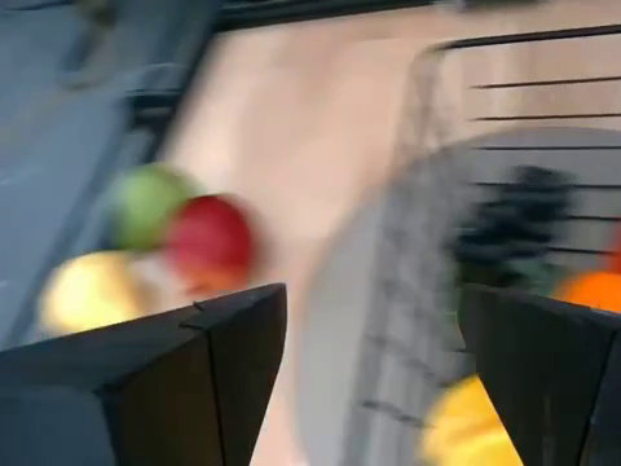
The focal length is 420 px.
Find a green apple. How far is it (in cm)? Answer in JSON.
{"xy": [154, 189], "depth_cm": 41.3}
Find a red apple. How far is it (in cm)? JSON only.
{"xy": [208, 245], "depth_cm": 35.4}
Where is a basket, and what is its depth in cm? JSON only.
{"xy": [617, 111], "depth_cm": 40.2}
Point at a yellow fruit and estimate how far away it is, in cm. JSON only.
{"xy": [93, 298], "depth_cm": 36.9}
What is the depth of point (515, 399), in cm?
8.0
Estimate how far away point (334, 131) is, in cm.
51.7
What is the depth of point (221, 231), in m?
0.362
